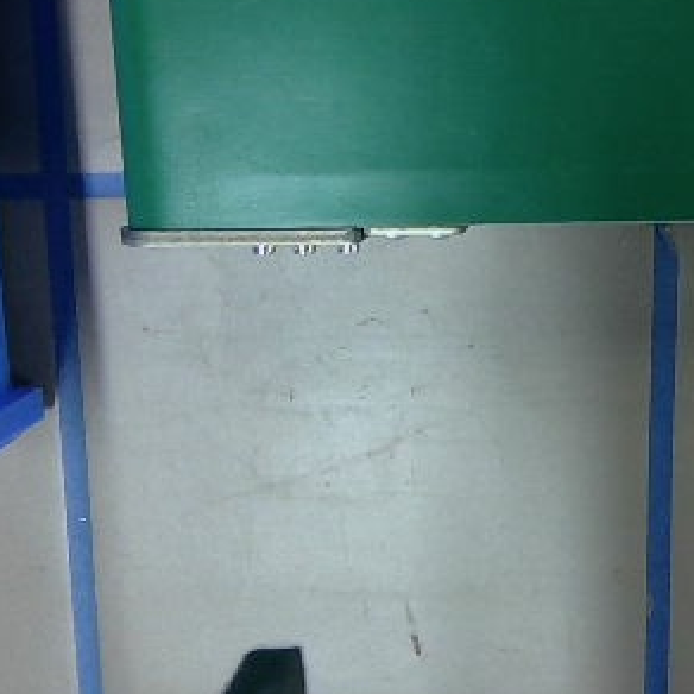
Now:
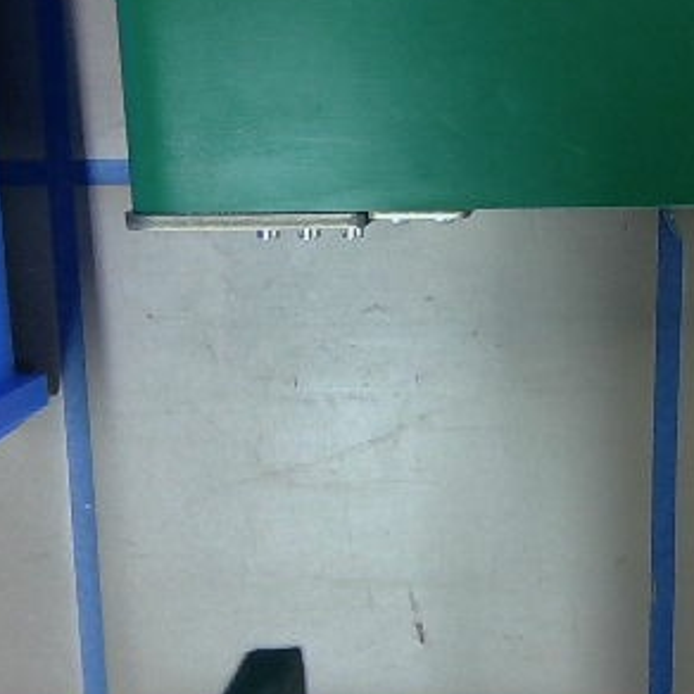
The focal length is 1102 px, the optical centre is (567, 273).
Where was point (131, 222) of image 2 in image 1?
[127, 237]
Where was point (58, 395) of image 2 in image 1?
[53, 409]
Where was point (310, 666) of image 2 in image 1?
[308, 670]
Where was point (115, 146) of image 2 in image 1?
[110, 159]
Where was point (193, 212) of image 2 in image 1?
[188, 228]
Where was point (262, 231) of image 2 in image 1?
[258, 247]
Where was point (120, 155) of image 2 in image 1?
[115, 169]
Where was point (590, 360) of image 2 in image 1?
[586, 372]
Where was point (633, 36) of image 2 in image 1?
[629, 53]
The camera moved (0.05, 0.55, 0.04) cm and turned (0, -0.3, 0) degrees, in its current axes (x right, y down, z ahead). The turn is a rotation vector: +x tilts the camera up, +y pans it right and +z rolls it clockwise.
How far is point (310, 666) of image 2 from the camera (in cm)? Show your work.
Same point in image 1: (308, 670)
Lens distortion: small
Corrected for the turn = (308, 670) rotated by (0, 0.3, 0) degrees = (314, 670)
Disparity in x = 314 - 310 = 4 px, too small to triangulate
Estimated depth ≈ 46.9 cm
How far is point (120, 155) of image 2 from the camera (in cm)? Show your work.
Same point in image 1: (115, 169)
Lens distortion: small
Corrected for the turn = (115, 169) rotated by (0, 0.3, 0) degrees = (122, 169)
Disparity in y = 169 - 155 = 14 px
Pixels from centre = 169 - 273 = -104 px
Depth = (focal length * move down - pixels from centre * move ahead) / disparity = (1102 * 0.55 - (-104) * 0.04) / 14 = (606.1 - (-4.16)) / 14 = 610.26 / 14 = 43.6 cm
